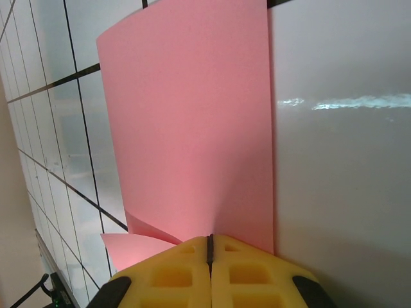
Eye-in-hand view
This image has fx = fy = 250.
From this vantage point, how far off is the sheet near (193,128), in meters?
0.091m
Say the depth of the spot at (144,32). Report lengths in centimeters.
10.1cm
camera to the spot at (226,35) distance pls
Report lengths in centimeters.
7.2cm
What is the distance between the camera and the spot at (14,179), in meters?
0.593m
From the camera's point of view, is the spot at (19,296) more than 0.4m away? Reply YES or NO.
YES
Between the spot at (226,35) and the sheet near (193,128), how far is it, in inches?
1.3in
